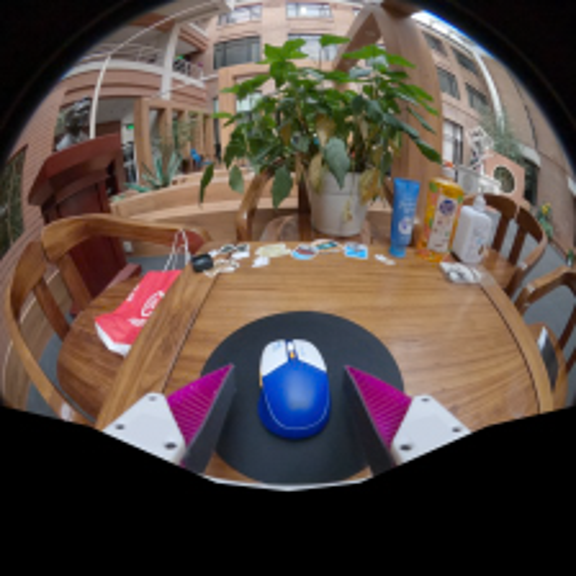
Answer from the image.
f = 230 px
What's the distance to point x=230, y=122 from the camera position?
It's roughly 771 millimetres from the lens.

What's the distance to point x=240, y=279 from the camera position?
It's roughly 369 millimetres from the lens.

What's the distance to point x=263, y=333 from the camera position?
It's roughly 270 millimetres from the lens.

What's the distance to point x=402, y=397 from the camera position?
It's roughly 103 millimetres from the lens.

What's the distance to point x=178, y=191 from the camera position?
It's roughly 1753 millimetres from the lens.

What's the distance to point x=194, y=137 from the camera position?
It's roughly 4898 millimetres from the lens.

